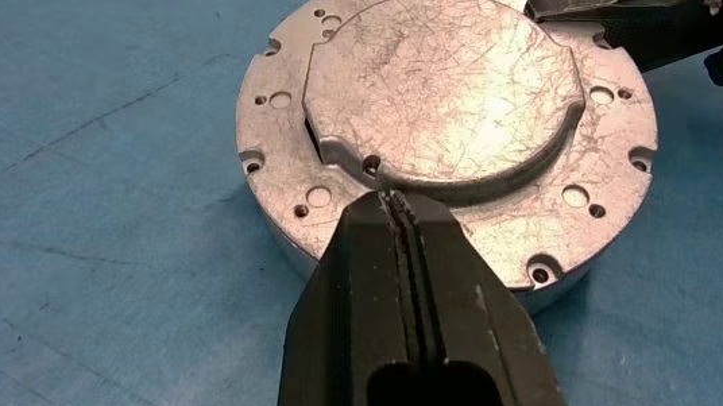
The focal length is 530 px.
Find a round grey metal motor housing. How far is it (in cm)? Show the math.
Position in the image: (409, 81)
Edges: (239, 100), (652, 162)
Apparent size = √((652 − 239)² + (162 − 100)²) = 418 px
True size ≈ 9.6 cm
Depth = focal length × true size / apparent size = 530 × 9.6 / 418 = 12.2 cm
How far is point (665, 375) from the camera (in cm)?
11.6
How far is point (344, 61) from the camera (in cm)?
12.9
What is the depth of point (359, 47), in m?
0.132
